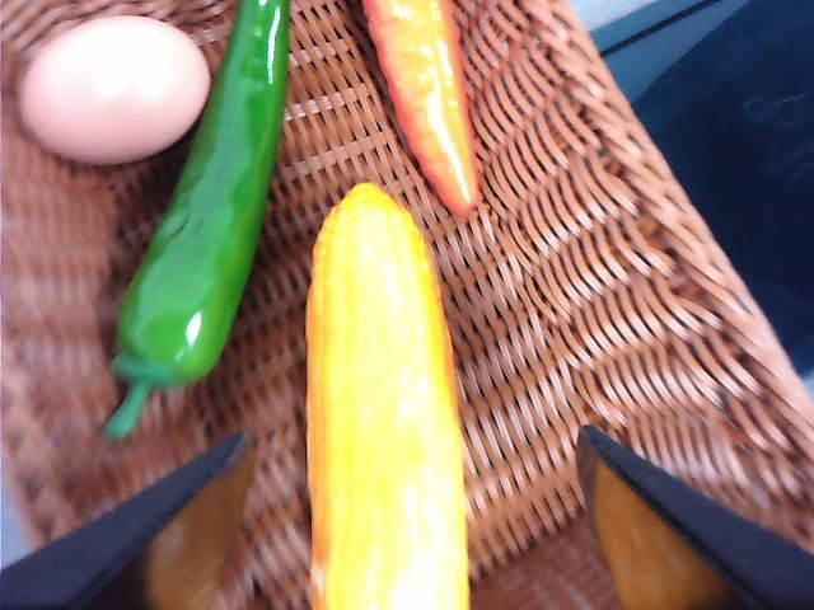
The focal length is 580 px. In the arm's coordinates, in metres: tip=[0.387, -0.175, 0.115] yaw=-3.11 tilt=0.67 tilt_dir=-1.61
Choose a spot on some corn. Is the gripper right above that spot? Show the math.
Corn: pixel (383, 421)
Going straight down, the gripper lands at: (413, 455)
Error right in the image ≈ -0.009 m
Error up in the image ≈ 0.009 m
Image right, in the arm's axes = (cos(yaw), sin(yaw)) = (cos(-3.11), sin(-3.11)) = (-1.000, -0.032)
Image up, in the arm's axes = (-sin(yaw), cos(yaw)) = (0.032, -1.000)
Move = error right * image right + error up * image up = -0.009 * (-1.000, -0.032) + 0.009 * (0.032, -1.000) = (0.009, -0.009) m
Goal = tip + move = (0.387, -0.175) + (0.009, -0.009) = (0.396, -0.184) m
Length of the move = sqrt(0.009^2 + (-0.009)^2) = 0.013 m
Lined up (within 0.02 m)? 0.013 < 0.02, so yes
